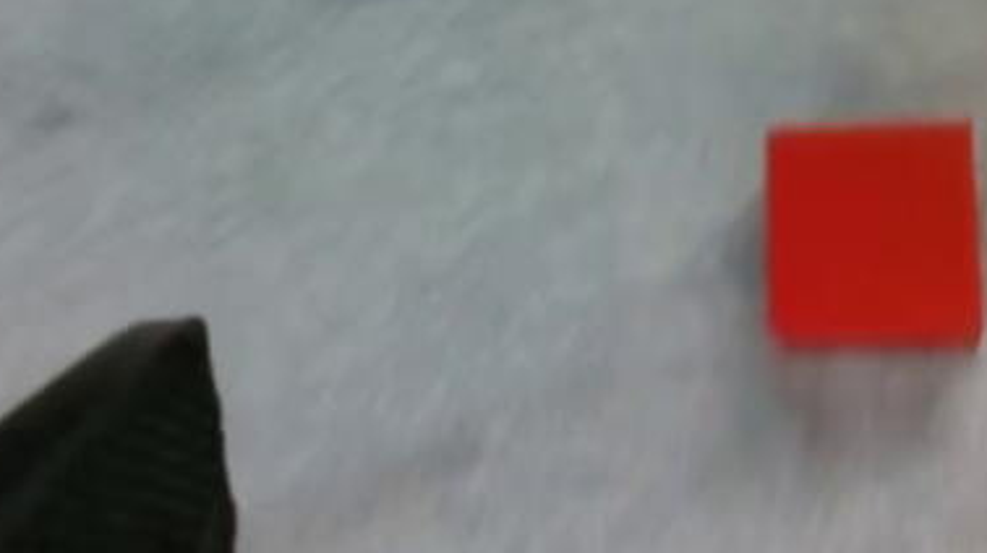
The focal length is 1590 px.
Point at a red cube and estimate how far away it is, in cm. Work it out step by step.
Pixel: (870, 199)
Endpoints: (871, 126), (875, 348)
Apparent size = sqrt((875 - 871)^2 + (348 - 126)^2) = 222 px
Actual size: about 4.0 cm
Distance from the camera = focal length * actual size / apparent size = 1590 * 4.0 / 222 = 28.6 cm
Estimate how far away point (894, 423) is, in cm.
31.2
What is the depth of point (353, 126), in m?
0.345
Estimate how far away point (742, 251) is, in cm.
32.6
